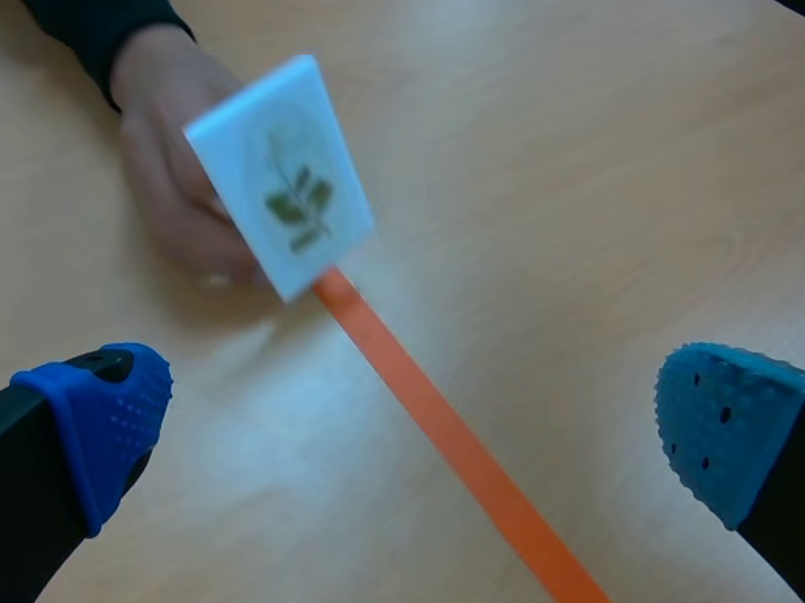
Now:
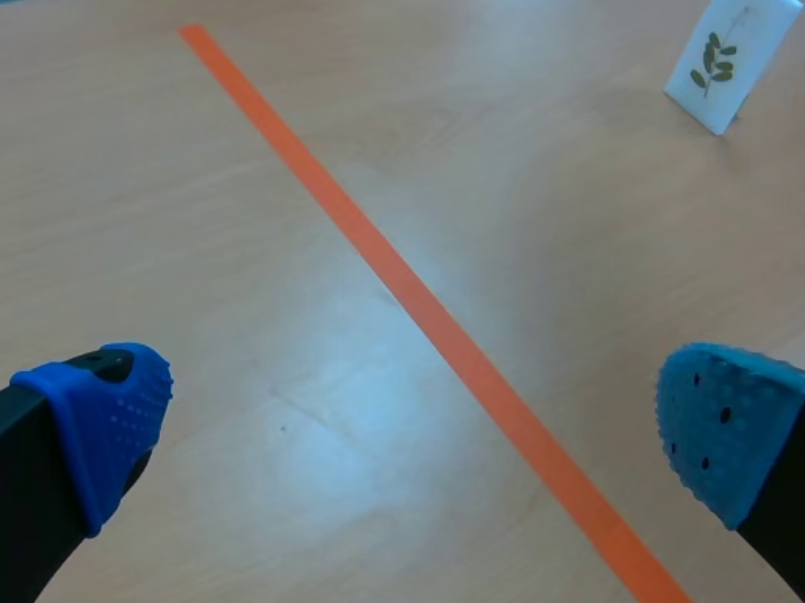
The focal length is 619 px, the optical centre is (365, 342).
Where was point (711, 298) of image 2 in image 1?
[617, 272]
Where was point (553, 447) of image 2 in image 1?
[454, 422]
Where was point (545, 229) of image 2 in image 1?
[456, 204]
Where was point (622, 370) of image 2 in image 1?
[526, 344]
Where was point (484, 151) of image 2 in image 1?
[397, 126]
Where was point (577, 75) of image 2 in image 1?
[494, 52]
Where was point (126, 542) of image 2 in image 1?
out of view
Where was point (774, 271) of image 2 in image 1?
[679, 246]
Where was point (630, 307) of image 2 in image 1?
[537, 282]
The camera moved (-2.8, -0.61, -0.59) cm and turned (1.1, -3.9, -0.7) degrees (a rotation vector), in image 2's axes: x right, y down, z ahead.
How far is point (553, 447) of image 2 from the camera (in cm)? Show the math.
In image 1: (454, 422)
Lens distortion: small
Corrected for the turn = (454, 422) rotated by (-1.1, 3.9, 0.7) degrees = (497, 437)
Disparity in x = 497 − 553 = -56 px
Pixels from centre = 497 − 365 = 132 px
Depth = (focal length × move right − pixels from centre × move ahead) ÷ disparity = (619 × (-2.8) − 132 × (-0.59)) ÷ (-56) = (-1733.2 − (-77.88)) ÷ (-56) = -1655.32 ÷ (-56) = 29.6 cm
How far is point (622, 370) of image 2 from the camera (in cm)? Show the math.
In image 1: (526, 344)
Lens distortion: small
Corrected for the turn = (526, 344) rotated by (-1.1, 3.9, 0.7) degrees = (572, 358)
Disparity in x = 572 − 622 = -50 px
Pixels from centre = 572 − 365 = 207 px
Depth = (focal length × move right − pixels from centre × move ahead) ÷ disparity = (619 × (-2.8) − 207 × (-0.59)) ÷ (-50) = (-1733.2 − (-122.13)) ÷ (-50) = -1611.07 ÷ (-50) = 32.2 cm
